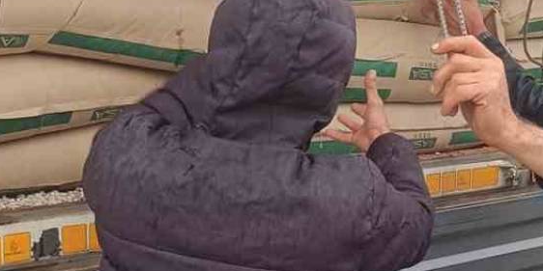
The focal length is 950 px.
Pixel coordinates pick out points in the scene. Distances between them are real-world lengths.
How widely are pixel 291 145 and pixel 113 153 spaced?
0.25 m

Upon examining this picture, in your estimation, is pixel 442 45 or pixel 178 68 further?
pixel 178 68

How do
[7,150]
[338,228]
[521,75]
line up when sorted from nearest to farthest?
1. [338,228]
2. [7,150]
3. [521,75]

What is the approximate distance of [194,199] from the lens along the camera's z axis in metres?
1.33

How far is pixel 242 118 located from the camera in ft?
4.51

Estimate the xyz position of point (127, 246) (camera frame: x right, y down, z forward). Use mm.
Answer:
(-202, 157, 1387)

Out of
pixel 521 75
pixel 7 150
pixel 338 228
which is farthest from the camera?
pixel 521 75

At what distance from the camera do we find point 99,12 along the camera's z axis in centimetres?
200

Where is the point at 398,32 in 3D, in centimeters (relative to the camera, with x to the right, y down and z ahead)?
(34, -28, 252)

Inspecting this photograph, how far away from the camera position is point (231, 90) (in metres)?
1.34

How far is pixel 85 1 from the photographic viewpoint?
6.49 feet

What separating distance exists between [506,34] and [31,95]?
1.39m

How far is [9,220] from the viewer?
181 cm

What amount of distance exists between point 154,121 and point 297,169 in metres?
0.24

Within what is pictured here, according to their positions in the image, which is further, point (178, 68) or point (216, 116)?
point (178, 68)

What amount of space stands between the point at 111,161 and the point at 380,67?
1192mm

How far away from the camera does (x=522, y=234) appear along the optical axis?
2631mm

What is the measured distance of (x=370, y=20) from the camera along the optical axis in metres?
2.51

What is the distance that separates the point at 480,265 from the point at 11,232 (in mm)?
1263

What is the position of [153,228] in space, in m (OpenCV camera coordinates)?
(-0.16, 0.13, 1.35)

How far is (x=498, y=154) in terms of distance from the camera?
263cm

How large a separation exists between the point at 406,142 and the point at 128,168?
1.54 ft

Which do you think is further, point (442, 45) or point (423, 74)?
point (423, 74)
